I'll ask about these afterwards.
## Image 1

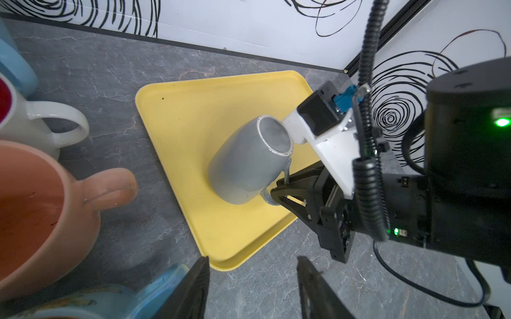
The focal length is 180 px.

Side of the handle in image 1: left.
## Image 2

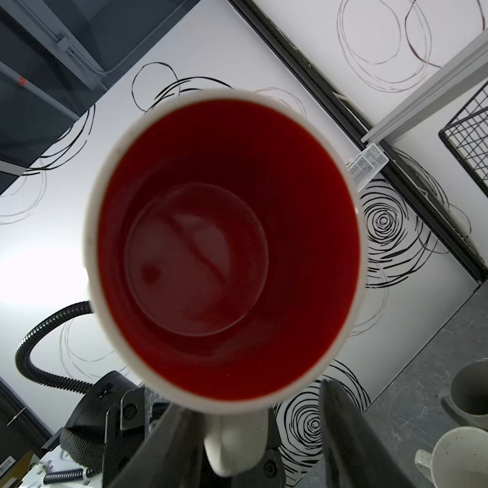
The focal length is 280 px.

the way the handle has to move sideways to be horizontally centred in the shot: left.
